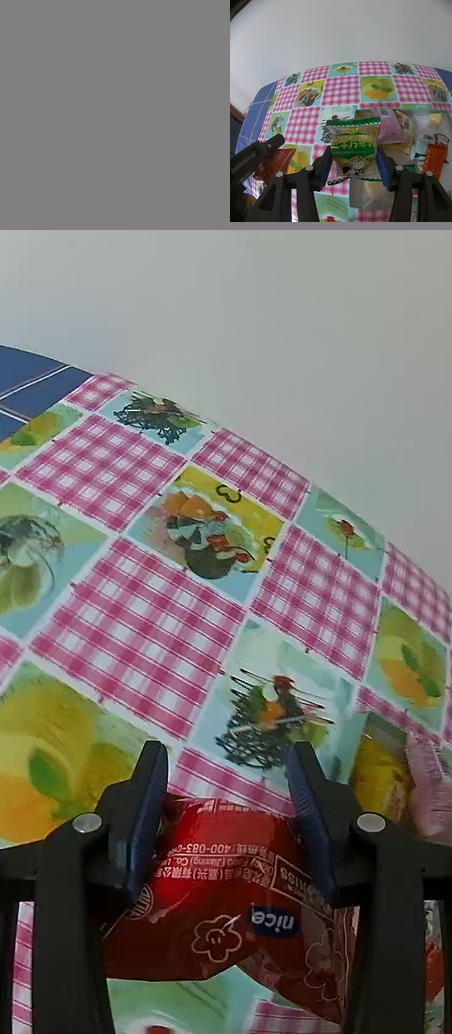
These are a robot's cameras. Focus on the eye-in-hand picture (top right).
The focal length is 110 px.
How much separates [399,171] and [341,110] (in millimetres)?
260

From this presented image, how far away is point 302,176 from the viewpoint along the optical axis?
0.208 ft

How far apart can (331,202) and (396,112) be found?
0.27 meters

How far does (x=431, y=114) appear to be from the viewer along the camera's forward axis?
0.694ft

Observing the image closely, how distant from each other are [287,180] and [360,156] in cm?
7.5

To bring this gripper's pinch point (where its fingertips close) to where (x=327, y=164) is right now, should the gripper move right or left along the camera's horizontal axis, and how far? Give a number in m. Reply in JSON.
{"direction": "left", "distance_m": 0.029}

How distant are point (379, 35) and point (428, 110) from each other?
320 millimetres

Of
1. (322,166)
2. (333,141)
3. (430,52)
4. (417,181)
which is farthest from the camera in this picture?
(430,52)

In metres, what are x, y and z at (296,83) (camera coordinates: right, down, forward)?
(-0.206, -0.128, 0.436)

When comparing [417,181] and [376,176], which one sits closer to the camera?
[417,181]

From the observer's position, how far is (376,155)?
0.324 feet

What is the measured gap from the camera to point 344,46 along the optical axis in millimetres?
368

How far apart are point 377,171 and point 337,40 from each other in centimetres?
43.3

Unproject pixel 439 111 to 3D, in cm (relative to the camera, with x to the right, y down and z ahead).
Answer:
(28.5, -0.6, 20.5)

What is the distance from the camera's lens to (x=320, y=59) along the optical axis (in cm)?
42.5

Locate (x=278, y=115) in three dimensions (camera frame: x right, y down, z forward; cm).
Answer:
(-25.8, 1.3, 37.6)

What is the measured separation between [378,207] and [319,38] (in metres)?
0.56

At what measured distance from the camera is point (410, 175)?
5.4 centimetres

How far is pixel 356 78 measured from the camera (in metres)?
0.37

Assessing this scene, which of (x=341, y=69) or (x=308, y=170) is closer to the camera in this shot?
(x=308, y=170)

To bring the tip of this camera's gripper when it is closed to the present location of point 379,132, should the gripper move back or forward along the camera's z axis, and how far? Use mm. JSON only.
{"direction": "forward", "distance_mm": 52}

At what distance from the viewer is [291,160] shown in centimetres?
26.0

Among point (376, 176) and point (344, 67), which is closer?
point (376, 176)

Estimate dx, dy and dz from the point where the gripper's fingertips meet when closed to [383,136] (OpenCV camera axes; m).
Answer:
(0.058, -0.003, 0.045)

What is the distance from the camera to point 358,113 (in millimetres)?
261

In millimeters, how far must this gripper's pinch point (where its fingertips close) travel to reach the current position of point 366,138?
27

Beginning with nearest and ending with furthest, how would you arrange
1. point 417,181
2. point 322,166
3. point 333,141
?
1. point 417,181
2. point 322,166
3. point 333,141
